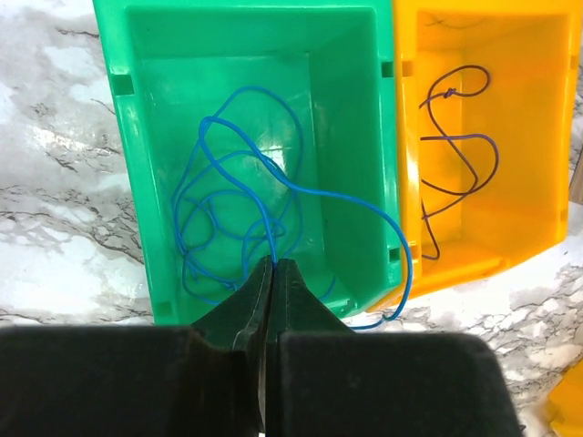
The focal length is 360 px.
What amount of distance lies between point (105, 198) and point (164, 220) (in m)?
0.084

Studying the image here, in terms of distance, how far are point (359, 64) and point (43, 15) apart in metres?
0.162

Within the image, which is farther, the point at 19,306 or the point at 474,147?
the point at 474,147

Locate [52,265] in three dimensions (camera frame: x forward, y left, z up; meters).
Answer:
(0.202, 0.139, -0.024)

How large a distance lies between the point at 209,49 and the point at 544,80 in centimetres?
19.1

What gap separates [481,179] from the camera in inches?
10.16

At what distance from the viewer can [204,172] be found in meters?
0.214

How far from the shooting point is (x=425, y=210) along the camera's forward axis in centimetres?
27.3

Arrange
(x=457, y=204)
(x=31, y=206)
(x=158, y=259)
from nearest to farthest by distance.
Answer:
(x=158, y=259) < (x=31, y=206) < (x=457, y=204)

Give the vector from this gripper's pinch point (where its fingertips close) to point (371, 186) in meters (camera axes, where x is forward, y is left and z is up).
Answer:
(0.031, -0.045, 0.037)

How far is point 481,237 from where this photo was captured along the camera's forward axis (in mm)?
266

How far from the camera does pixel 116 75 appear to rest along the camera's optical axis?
0.126 metres

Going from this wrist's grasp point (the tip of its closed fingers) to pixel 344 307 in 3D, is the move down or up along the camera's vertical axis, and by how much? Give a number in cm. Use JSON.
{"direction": "down", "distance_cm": 3.3}

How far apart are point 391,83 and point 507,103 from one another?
115mm

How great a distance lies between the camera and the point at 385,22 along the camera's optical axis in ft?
0.512

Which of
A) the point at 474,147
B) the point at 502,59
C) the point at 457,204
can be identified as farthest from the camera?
the point at 457,204

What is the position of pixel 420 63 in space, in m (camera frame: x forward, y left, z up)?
(0.246, -0.088, 0.111)

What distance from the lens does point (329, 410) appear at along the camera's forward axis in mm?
29

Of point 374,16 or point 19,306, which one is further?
point 19,306

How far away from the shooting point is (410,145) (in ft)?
0.554

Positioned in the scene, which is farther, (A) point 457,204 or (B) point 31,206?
(A) point 457,204

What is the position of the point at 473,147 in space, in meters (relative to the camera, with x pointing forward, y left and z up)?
(0.258, -0.130, 0.055)

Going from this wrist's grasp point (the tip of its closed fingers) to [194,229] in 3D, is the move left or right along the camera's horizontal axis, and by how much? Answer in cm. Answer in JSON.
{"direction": "left", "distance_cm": 5.6}

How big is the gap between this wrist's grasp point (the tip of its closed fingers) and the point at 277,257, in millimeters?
94

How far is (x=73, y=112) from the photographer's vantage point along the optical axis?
192 mm

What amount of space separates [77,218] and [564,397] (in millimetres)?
467

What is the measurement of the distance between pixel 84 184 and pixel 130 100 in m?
0.095
